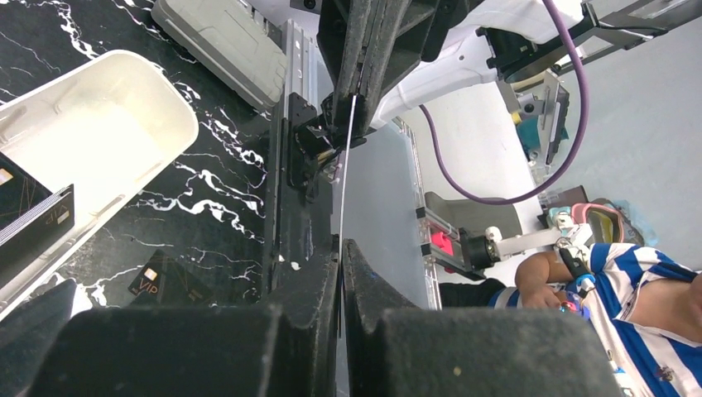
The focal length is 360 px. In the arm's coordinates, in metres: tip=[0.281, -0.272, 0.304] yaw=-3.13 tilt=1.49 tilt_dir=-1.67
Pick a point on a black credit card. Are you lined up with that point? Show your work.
Black credit card: at (164, 284)
Spot straight below the gripper: (65, 330)
Gap right in the picture ~ 0.072 m
Gap up in the picture ~ 0.058 m
Picture right, in the arm's axes = (cos(yaw), sin(yaw)) = (cos(-3.13), sin(-3.13)) = (-1.000, -0.012)
Picture up, in the arm's axes = (-sin(yaw), cos(yaw)) = (0.012, -1.000)
Move = gap right * picture right + gap up * picture up = 0.072 * (-1.000, -0.012) + 0.058 * (0.012, -1.000) = (-0.071, -0.059) m
Goal = tip + move = (0.281, -0.272) + (-0.071, -0.059) = (0.210, -0.331) m
Distance to move = sqrt((-0.071)**2 + (-0.059)**2) = 0.092 m
Lined up (within 0.02 m)? 0.092 >= 0.02, so no
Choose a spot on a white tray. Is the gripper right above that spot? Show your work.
White tray: at (98, 128)
Spot straight below the gripper: (65, 330)
Gap right in the picture ~ -0.042 m (as if seen from straight overhead; perspective puts the point's pixel right of the landing spot)
Gap up in the picture ~ 0.191 m
Picture right, in the arm's axes = (cos(yaw), sin(yaw)) = (cos(-3.13), sin(-3.13)) = (-1.000, -0.012)
Picture up, in the arm's axes = (-sin(yaw), cos(yaw)) = (0.012, -1.000)
Move = gap right * picture right + gap up * picture up = -0.042 * (-1.000, -0.012) + 0.191 * (0.012, -1.000) = (0.044, -0.190) m
Goal = tip + move = (0.281, -0.272) + (0.044, -0.190) = (0.325, -0.462) m
Distance to move = sqrt(0.044**2 + (-0.190)**2) = 0.195 m
Lined up (within 0.02 m)? 0.195 >= 0.02, so no
